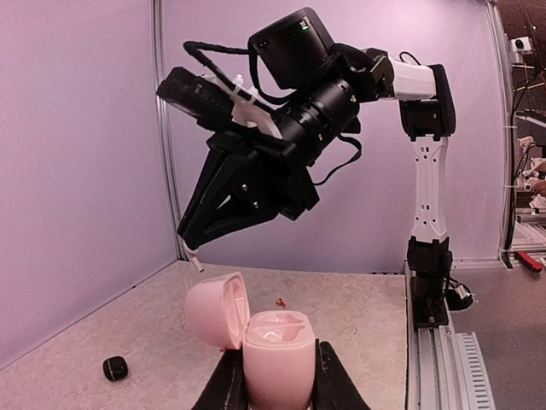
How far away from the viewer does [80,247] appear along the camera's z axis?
65.2 cm

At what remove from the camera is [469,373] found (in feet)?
1.112

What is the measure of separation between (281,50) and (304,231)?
663 mm

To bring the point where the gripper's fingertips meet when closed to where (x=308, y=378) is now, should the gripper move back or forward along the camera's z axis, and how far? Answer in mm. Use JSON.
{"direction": "back", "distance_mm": 24}

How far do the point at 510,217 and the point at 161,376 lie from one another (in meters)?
0.873

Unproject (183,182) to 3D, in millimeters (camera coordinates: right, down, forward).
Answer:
(-302, -79, 980)

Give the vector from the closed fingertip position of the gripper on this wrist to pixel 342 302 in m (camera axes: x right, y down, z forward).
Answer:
(0.147, 0.159, 0.527)

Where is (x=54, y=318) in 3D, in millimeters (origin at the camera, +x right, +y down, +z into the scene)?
(-527, 269, 554)

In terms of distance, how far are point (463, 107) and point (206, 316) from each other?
790 millimetres

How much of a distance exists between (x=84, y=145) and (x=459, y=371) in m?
0.929

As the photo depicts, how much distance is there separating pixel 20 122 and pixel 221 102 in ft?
1.998

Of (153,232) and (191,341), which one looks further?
(153,232)

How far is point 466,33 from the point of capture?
1.882 ft

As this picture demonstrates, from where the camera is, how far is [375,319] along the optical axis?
0.542 meters

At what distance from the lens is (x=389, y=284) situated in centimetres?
67.1

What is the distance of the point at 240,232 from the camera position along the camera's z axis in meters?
0.946

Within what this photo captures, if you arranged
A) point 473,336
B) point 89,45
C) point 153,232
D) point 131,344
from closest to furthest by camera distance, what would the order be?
point 473,336
point 131,344
point 89,45
point 153,232

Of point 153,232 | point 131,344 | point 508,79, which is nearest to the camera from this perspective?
point 131,344

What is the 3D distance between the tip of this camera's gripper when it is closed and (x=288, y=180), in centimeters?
15.0

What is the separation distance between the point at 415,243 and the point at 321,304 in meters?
0.240

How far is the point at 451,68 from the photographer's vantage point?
615 millimetres

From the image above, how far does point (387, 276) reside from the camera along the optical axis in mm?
711

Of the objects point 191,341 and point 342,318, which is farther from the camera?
point 342,318

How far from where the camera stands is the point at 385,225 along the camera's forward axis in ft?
2.555

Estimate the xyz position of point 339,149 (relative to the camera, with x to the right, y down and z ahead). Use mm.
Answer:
(174, -150, 777)

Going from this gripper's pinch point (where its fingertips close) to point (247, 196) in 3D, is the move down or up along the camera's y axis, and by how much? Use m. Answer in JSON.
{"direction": "up", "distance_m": 0.058}

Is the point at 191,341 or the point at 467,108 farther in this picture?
the point at 467,108
